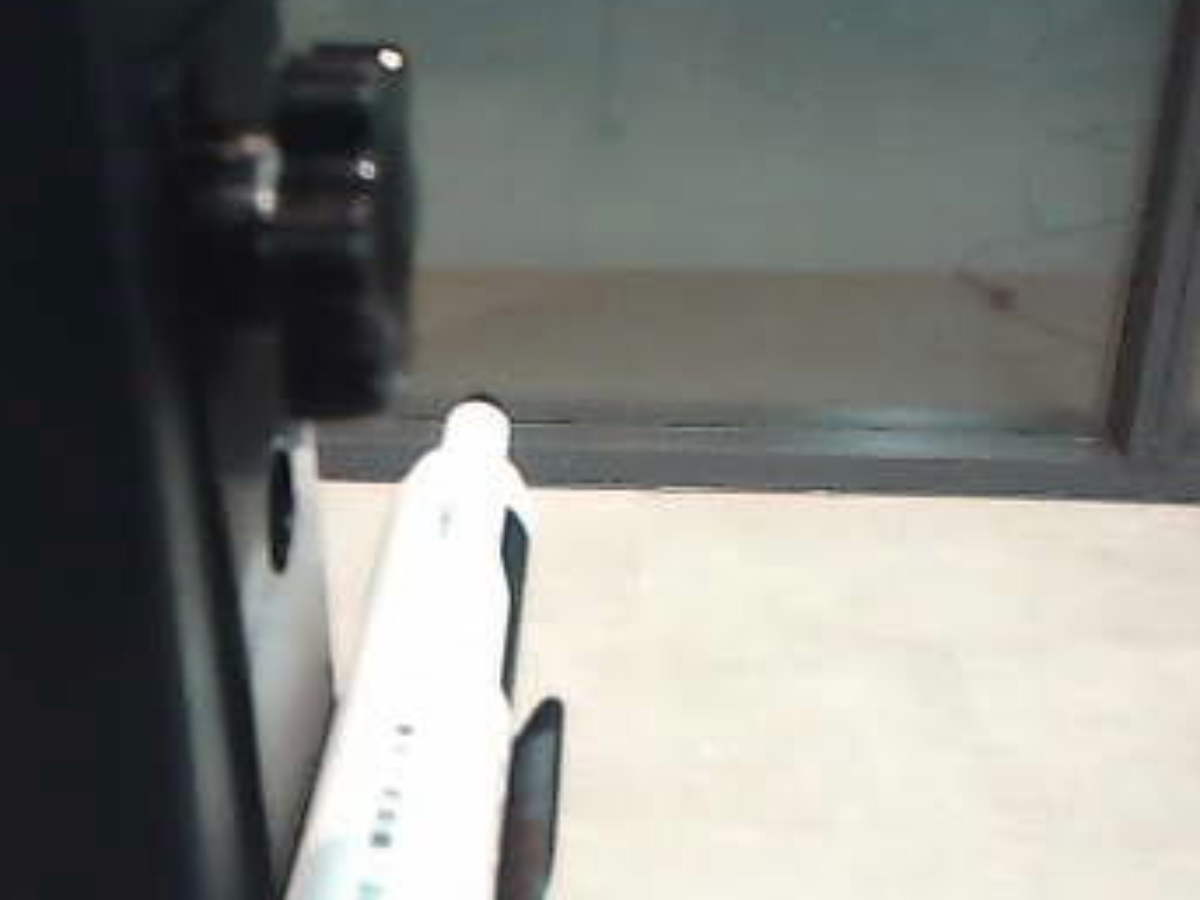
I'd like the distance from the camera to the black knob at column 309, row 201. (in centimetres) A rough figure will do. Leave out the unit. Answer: 9
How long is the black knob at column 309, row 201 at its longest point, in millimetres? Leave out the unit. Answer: 21
